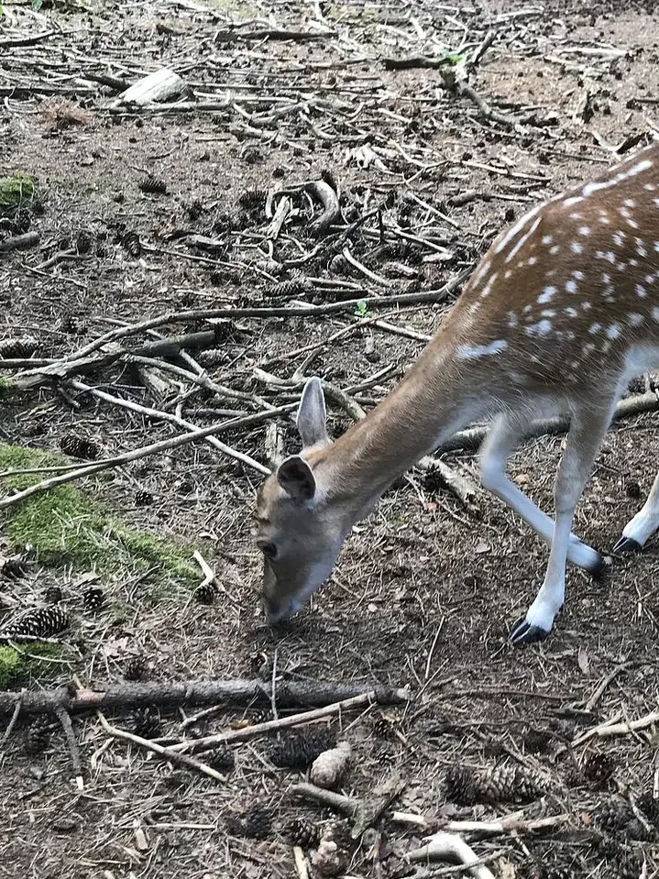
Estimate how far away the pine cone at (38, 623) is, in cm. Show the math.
Opposite edges: (0, 630), (70, 618)
True size: about 27.6 cm
Size in pixels = sqrt((70 - 0)^2 + (630 - 618)^2) = 71 px
Focal length: about 900 px
Distance from the camera = focal length * true size / size in pixels = 900 * 27.6 / 71 = 349.9 cm
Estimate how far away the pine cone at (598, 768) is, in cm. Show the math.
Opposite edges: (598, 752), (598, 787)
True size: about 11.7 cm
Size in pixels = 787 - 752 = 35 px
Distance from the camera = focal length * true size / size in pixels = 900 * 11.7 / 35 = 300.9 cm
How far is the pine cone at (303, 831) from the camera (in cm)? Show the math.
Opposite edges: (282, 832), (318, 832)
True size: about 11.3 cm
Size in pixels = 318 - 282 = 36 px
Distance from the camera = focal length * true size / size in pixels = 900 * 11.3 / 36 = 282.5 cm
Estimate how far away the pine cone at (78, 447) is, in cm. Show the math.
Opposite edges: (59, 443), (103, 452)
True size: about 21.9 cm
Size in pixels = sqrt((103 - 59)^2 + (452 - 443)^2) = 45 px
Distance from the camera = focal length * true size / size in pixels = 900 * 21.9 / 45 = 438.0 cm
